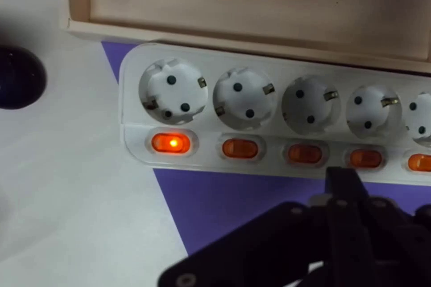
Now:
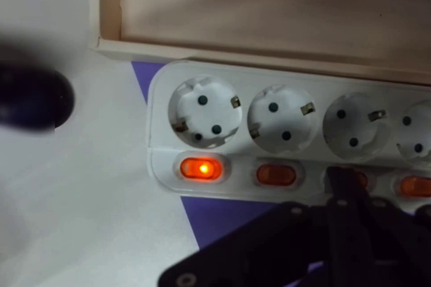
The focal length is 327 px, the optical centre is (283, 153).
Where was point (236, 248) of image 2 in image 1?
on the gripper
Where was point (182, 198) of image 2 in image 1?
[154, 170]
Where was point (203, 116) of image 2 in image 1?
[172, 94]
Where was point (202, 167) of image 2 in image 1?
[172, 142]
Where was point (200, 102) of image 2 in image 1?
[169, 82]
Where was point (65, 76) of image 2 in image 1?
[36, 55]
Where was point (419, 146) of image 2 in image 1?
[369, 123]
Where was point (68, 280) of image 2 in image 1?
[47, 248]
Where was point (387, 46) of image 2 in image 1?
[343, 31]
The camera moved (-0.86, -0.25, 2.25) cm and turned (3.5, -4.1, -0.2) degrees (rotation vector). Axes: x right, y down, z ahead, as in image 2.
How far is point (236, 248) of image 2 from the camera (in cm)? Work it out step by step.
Same point in image 1: it moves with the camera, so can't triangulate
Depth: about 9.9 cm
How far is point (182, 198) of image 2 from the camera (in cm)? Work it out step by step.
Same point in image 1: (154, 170)
Lens distortion: small
Without the rotation = (154, 170) rotated by (-3.5, 4.1, 0.2) degrees = (180, 189)
Disparity in y = 189 - 198 = -9 px, too small to triangulate
Depth: about 21.8 cm
